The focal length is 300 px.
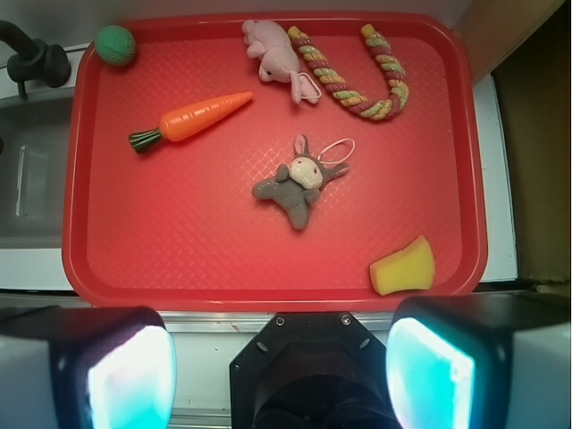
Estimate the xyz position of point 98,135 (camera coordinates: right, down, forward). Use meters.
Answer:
(-0.187, -0.090, 0.309)

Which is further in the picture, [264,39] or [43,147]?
[43,147]

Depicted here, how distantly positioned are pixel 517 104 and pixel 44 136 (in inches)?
20.50

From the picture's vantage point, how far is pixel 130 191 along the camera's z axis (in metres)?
0.300

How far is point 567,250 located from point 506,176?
9.9cm

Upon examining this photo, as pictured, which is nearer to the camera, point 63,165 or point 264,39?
point 264,39

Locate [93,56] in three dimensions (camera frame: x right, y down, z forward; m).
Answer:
(-0.199, -0.181, 0.310)

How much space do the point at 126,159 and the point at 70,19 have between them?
0.178m

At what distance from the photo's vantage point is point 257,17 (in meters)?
0.305

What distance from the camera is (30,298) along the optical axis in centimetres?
29.9

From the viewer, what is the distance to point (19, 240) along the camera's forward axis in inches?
12.01

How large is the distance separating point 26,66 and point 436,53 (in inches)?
17.84

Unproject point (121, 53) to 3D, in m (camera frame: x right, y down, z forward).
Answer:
(-0.157, -0.174, 0.296)

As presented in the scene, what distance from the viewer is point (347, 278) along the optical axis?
11.29 inches

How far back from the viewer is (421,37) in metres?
0.311

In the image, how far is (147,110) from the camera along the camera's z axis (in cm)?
30.9

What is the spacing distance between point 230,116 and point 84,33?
20.9 centimetres

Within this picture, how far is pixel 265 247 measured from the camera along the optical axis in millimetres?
291

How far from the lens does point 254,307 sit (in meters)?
0.276

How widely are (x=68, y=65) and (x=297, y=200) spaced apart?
1.036 feet
